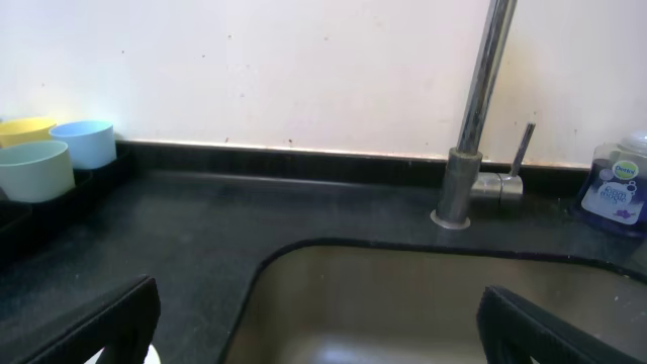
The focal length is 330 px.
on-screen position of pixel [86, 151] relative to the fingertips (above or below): above
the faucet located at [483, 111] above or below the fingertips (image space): above
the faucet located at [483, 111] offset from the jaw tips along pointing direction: 27 cm
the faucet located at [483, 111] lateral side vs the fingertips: right
